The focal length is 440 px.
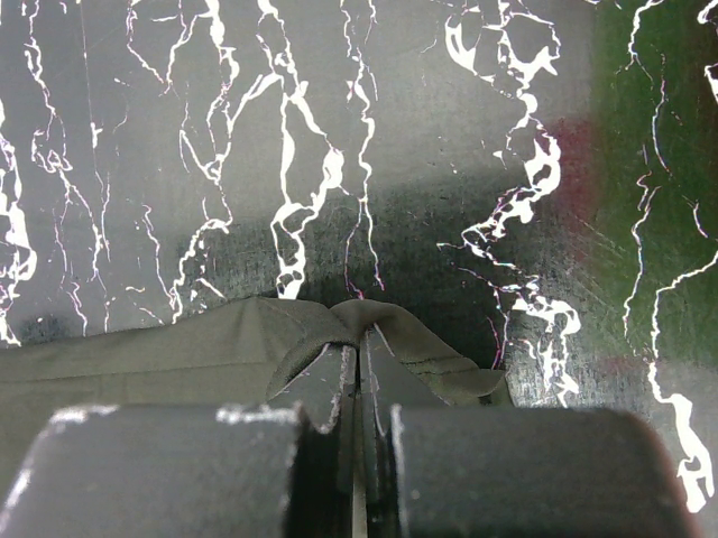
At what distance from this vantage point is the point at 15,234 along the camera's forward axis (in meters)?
0.288

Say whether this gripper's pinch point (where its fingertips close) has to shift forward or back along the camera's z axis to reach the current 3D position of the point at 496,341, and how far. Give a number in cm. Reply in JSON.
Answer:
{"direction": "forward", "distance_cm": 6.6}

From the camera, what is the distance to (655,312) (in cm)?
19.9

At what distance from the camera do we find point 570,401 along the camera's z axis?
20.7 centimetres

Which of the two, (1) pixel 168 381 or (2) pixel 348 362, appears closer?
(2) pixel 348 362

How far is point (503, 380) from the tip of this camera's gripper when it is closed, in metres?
0.100

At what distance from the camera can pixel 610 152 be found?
0.204 meters

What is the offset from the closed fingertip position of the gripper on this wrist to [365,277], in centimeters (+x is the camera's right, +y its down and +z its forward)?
(0.3, -1.7, 8.2)

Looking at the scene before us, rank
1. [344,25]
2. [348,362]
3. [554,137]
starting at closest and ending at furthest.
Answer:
[348,362]
[554,137]
[344,25]

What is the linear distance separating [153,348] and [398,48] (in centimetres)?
21.7

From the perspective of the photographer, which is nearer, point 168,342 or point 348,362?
point 348,362

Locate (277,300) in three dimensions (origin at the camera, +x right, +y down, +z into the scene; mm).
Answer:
(-47, 15, 241)

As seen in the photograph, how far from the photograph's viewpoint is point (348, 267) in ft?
0.766

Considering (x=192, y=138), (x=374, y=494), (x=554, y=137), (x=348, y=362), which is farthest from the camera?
(x=192, y=138)

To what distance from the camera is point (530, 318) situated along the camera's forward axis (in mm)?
211

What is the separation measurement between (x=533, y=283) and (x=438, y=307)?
0.047 m

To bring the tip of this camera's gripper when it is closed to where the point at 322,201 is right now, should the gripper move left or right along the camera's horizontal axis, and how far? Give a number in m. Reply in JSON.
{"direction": "left", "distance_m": 0.020}

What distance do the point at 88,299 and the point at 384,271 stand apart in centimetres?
19.0

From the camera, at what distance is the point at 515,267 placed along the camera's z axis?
213 mm

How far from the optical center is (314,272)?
23.8cm

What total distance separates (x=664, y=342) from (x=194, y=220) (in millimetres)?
251

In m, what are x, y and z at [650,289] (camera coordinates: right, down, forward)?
(0.131, 0.007, 0.199)

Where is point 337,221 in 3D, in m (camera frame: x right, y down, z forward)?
(-0.014, -0.028, 0.235)

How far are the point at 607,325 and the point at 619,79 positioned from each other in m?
0.116

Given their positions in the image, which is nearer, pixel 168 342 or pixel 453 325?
pixel 453 325

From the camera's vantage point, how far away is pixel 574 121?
0.208 meters

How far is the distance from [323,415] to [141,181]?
0.244 meters
